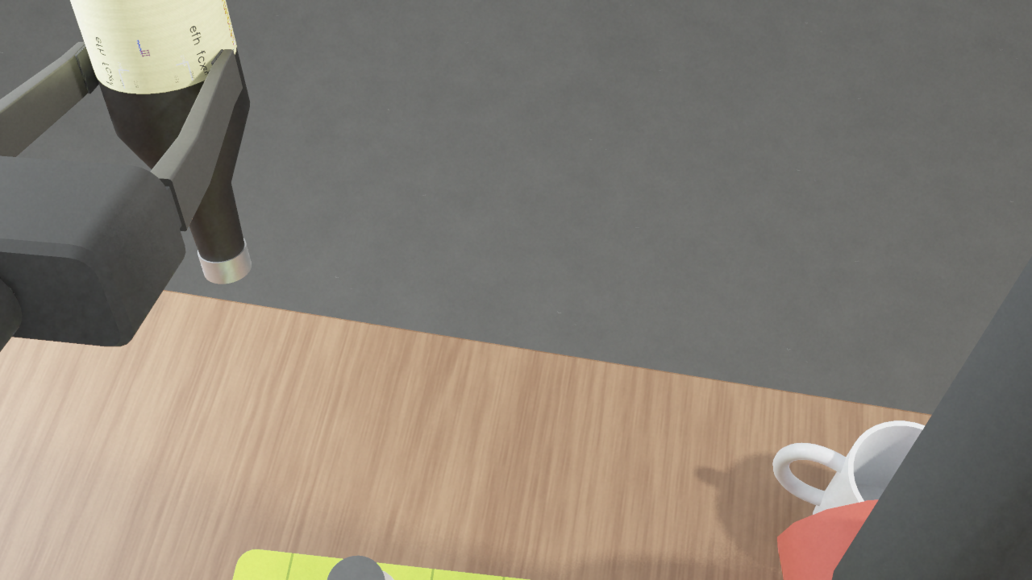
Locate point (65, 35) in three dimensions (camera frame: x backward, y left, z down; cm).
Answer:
(-180.7, 70.7, -40.0)

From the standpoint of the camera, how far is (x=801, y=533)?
22.61 inches

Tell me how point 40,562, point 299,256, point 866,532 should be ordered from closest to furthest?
point 866,532 → point 40,562 → point 299,256

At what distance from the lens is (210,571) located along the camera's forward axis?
0.71m

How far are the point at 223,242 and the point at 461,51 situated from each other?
1166 millimetres

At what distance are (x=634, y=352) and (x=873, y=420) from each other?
2.452 feet

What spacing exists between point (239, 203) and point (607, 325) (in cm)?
55.2

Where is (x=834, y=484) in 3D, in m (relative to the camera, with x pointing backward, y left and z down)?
(-0.683, -0.189, 0.116)

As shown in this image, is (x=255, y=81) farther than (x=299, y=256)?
Yes

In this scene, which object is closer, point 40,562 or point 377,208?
point 40,562

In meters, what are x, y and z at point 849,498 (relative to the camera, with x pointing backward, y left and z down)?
(-0.656, -0.190, 0.119)

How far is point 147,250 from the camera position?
49.2cm

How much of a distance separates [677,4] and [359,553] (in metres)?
1.36

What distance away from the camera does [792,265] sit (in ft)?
5.24

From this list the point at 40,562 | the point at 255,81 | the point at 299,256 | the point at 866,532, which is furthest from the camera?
the point at 255,81

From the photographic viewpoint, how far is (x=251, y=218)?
1622 mm

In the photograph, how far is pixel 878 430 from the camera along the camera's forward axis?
26.41 inches

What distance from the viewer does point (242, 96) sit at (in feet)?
2.09

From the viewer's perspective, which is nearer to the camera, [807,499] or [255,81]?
[807,499]

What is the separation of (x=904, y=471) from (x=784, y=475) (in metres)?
0.28

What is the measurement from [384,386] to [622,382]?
0.530 ft

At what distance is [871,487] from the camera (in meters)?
0.74

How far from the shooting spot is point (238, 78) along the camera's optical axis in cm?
61.3
